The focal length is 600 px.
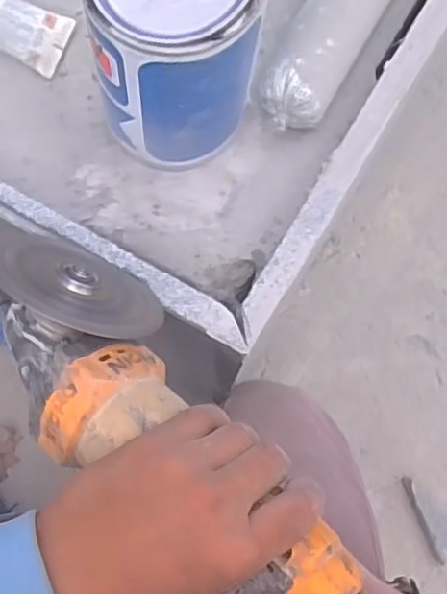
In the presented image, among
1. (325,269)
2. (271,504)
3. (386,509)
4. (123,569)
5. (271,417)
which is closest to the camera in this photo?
(123,569)

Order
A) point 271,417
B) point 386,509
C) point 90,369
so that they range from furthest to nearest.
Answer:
point 386,509, point 271,417, point 90,369

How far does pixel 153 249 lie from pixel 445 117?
0.639 meters

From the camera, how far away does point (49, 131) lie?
46.1 cm

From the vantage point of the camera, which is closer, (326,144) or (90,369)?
(90,369)

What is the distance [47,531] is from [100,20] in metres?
0.262

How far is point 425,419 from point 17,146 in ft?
2.019

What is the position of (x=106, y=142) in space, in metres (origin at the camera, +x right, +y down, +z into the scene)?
(-0.087, -0.110, 0.455)

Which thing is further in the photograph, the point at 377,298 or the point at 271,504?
the point at 377,298

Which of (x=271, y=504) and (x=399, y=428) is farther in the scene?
(x=399, y=428)

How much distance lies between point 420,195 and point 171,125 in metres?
0.586

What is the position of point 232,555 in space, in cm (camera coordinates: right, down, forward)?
(0.4, 10.7, 23.8)

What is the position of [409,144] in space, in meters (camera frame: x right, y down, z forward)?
(0.252, -0.203, 0.918)

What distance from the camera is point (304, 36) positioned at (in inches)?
17.31

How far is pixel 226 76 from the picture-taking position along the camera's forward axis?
380 millimetres

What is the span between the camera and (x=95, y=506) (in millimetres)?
246

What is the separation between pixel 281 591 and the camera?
0.251 meters

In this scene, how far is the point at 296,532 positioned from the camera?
9.93 inches

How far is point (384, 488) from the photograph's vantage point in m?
0.786

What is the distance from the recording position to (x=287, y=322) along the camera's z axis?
84.2cm

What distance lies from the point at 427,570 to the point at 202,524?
639 mm

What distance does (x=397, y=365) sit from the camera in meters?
0.829

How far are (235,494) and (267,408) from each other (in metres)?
0.348
